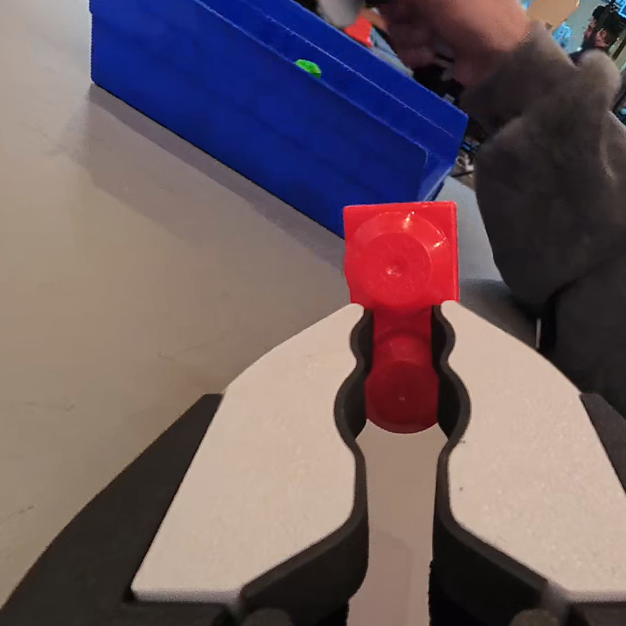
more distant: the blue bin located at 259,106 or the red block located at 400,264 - The blue bin
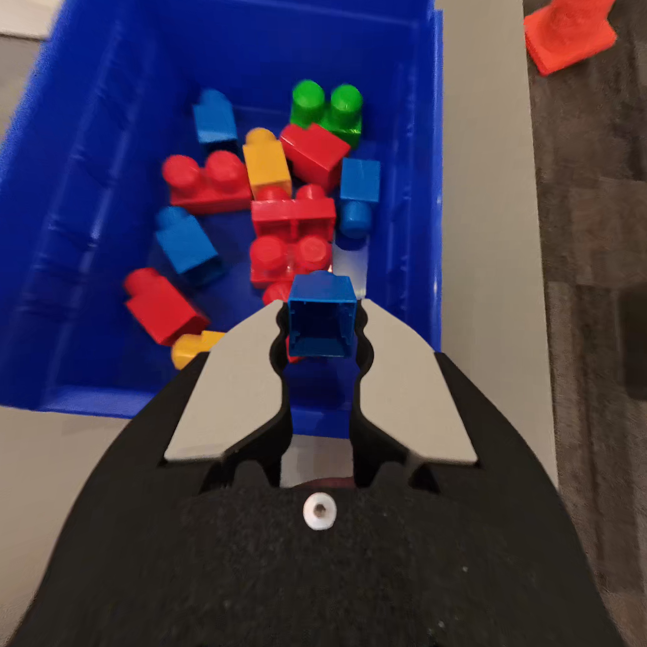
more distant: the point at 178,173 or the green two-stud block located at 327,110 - The green two-stud block located at 327,110
